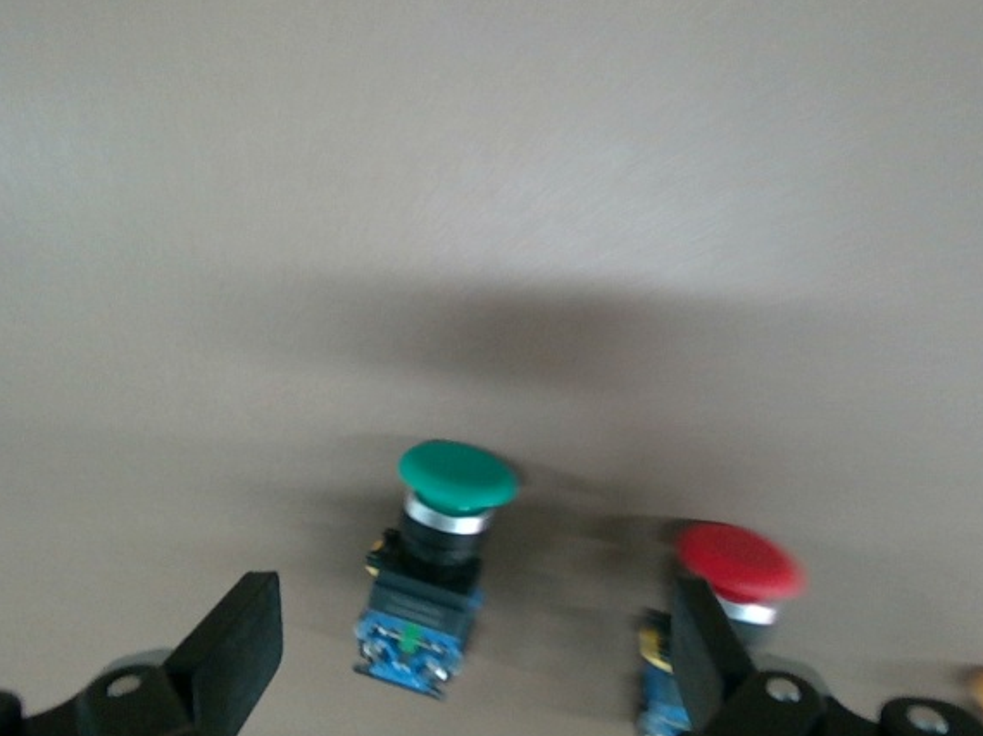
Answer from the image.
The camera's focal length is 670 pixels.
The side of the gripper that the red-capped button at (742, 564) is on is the right.
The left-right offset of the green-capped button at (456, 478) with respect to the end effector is 1.1 centimetres left.
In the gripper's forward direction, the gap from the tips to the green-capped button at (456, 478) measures 5.1 centimetres.
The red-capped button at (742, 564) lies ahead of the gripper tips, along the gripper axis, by 4.3 centimetres.
